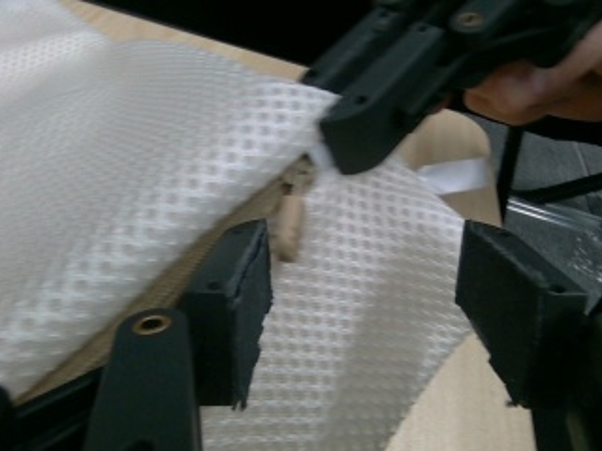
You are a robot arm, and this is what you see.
How far from the camera would you say point (290, 245) is? Measure in millimeters. A rough figure will do. Tell me briefly.

It's 104 millimeters away.

Guess how far point (243, 352) is from the lens. Measure in millimeters. A rough figure will do. Tell me briefly.

It's roughly 69 millimeters from the lens.

Which one's further back, point (23, 354) or point (473, 36)? Tell me briefly.

point (473, 36)

What's the camera depth reading for point (31, 301)? Measure in millimeters. A rough figure will do. Tell me briefly.

Estimated at 81 millimeters.

From the camera, how far is point (162, 271)? Measure in millimeters. A rough figure will do. Tell me briefly.

Point (162, 271) sits about 88 millimeters away.

Checking: how far is point (350, 55) from my camera right now? Measure in millimeters. A rough figure will do. Tell me briefly.

Its depth is about 107 millimeters.

